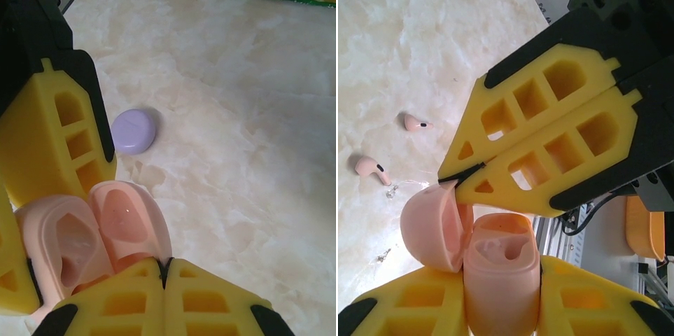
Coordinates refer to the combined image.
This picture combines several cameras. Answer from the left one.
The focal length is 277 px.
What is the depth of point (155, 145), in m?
0.288
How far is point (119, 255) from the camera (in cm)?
9.2
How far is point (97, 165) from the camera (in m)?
0.101
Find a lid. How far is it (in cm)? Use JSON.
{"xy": [125, 213], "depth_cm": 9.2}
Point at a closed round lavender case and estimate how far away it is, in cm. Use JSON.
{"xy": [133, 130], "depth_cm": 27.8}
